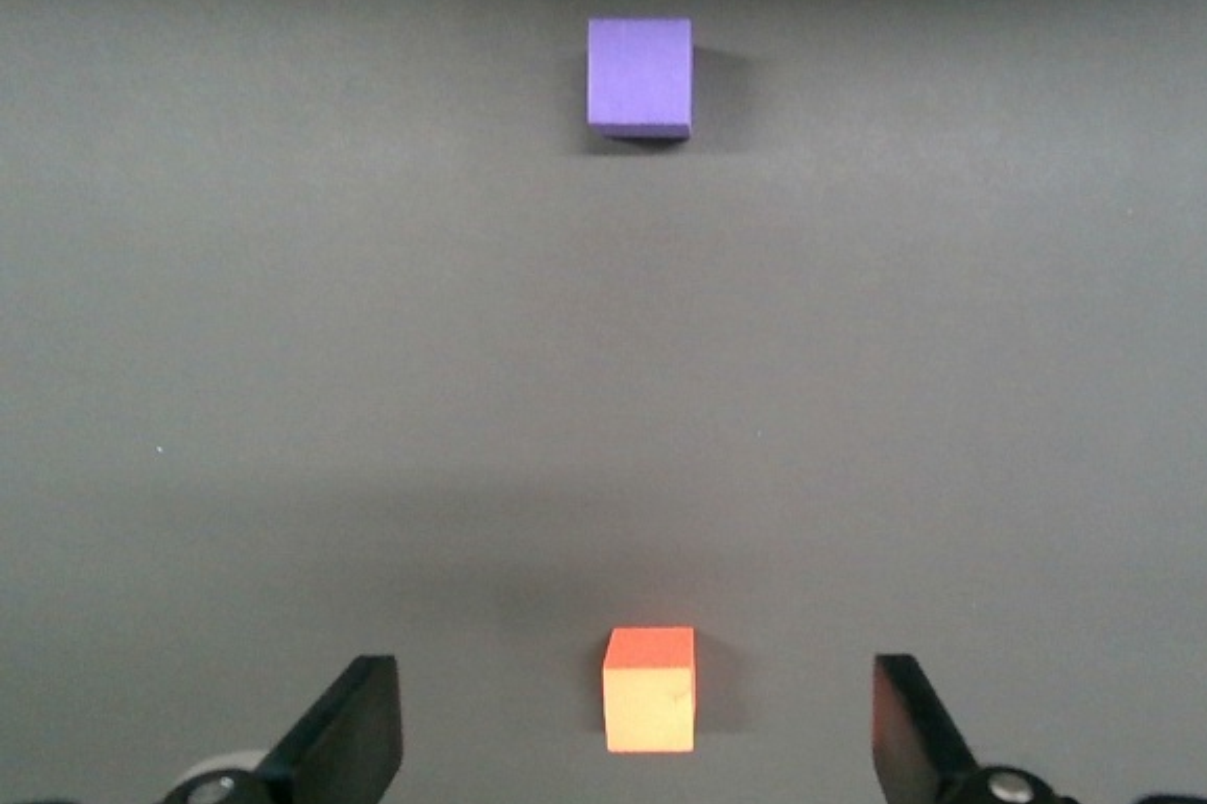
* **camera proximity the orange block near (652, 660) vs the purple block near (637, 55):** The purple block
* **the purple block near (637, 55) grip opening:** 62 mm
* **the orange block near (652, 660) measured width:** 61 mm
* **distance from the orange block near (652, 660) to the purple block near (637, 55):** 395 mm
